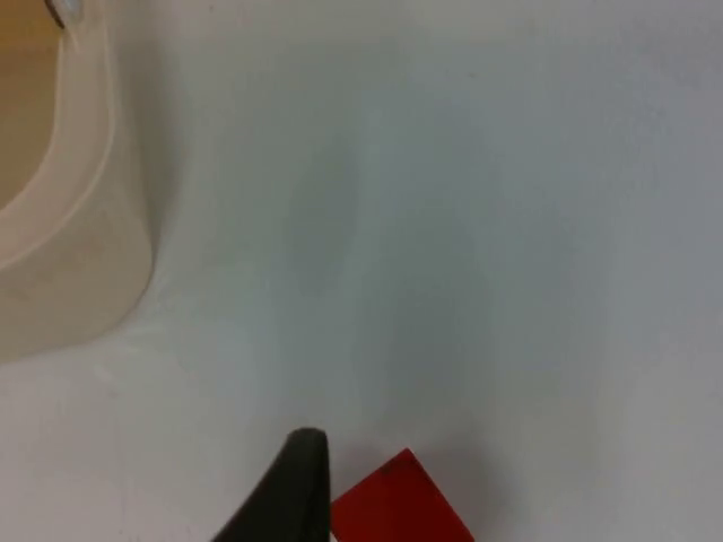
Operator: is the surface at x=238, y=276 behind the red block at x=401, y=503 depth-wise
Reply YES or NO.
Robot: YES
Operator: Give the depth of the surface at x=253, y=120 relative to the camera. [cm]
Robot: Somewhere near 44.7 cm.
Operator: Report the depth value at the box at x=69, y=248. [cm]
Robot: 28.2 cm or so.
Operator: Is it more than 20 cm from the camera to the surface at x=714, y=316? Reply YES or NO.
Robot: YES
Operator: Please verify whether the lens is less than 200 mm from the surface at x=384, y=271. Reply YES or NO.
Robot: NO
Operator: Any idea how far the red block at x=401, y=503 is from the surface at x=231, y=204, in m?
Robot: I'd say 0.210 m.
